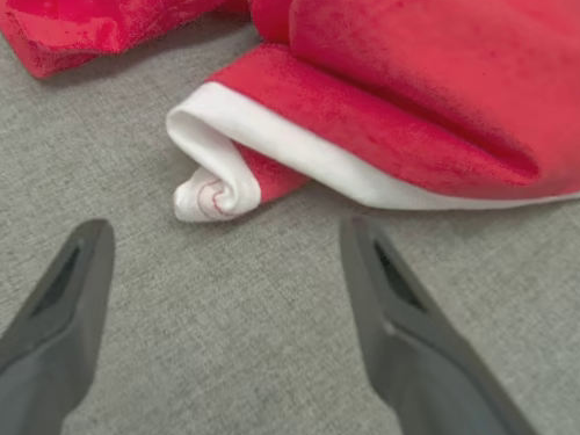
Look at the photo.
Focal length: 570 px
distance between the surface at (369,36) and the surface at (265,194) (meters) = 0.049
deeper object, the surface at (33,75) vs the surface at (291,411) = surface at (33,75)
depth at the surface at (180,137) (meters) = 0.147
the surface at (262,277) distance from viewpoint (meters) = 0.155
